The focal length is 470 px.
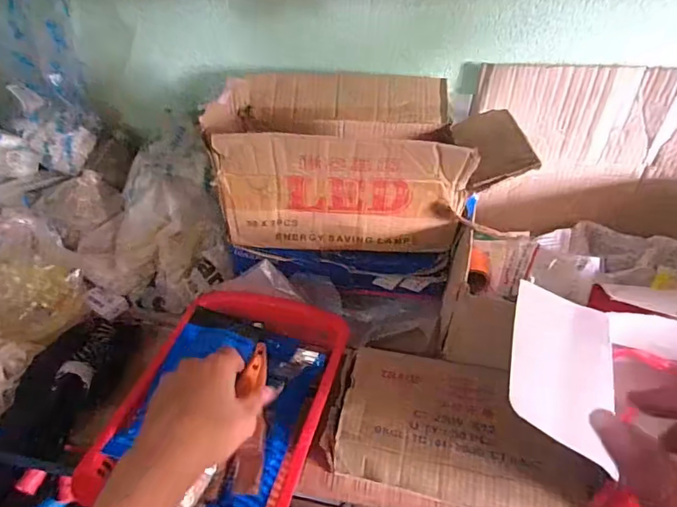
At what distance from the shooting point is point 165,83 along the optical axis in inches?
29.06

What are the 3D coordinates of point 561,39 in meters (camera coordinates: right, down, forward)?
(0.260, -0.251, 0.584)

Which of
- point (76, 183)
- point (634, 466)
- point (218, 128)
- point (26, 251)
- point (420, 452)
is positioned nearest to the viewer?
point (634, 466)

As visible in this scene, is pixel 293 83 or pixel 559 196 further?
pixel 559 196

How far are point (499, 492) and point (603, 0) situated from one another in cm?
53.0

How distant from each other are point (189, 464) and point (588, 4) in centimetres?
62.5

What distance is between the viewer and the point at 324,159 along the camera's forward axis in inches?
19.57

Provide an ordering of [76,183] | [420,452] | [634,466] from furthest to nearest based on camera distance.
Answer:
[76,183]
[420,452]
[634,466]

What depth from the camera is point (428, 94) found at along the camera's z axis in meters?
0.612

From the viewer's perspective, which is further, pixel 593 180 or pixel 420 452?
pixel 593 180

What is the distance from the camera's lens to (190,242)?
0.648 metres

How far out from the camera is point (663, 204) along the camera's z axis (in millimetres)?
651

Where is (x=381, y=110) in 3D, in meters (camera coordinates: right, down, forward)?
(0.053, -0.178, 0.604)

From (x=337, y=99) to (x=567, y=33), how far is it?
27.5 cm

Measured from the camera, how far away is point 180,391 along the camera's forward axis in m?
0.370

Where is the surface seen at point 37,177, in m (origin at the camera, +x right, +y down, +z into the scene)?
(-0.443, -0.112, 0.673)

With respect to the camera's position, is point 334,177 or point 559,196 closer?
point 334,177

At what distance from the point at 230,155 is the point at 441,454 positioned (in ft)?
1.180

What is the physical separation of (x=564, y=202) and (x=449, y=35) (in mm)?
283

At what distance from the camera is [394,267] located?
1.963ft

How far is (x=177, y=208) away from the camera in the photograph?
632 millimetres

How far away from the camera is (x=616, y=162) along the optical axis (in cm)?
64.5

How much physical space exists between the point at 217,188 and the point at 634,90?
0.500 m
